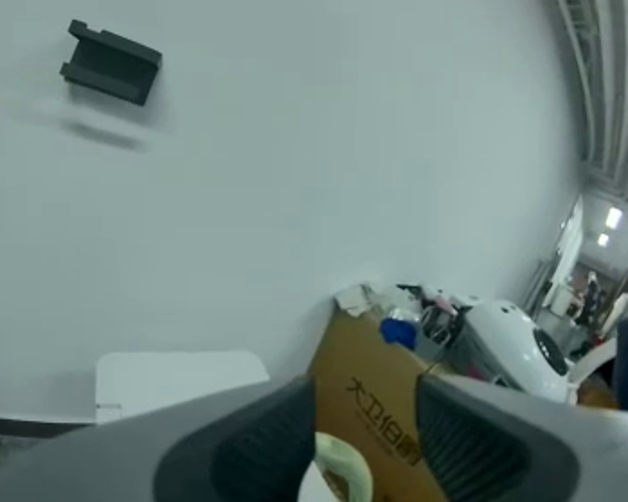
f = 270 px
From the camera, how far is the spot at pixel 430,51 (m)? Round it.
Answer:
It's roughly 0.69 m from the lens.
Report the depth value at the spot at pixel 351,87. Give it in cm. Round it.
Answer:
Estimated at 65 cm.
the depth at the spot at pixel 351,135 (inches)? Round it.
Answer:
Its depth is about 28 in.
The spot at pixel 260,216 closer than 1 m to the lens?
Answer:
Yes
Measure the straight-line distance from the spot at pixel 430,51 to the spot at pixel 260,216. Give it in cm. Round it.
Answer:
Just about 74 cm.
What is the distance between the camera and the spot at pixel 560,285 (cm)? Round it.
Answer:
Close to 324 cm.
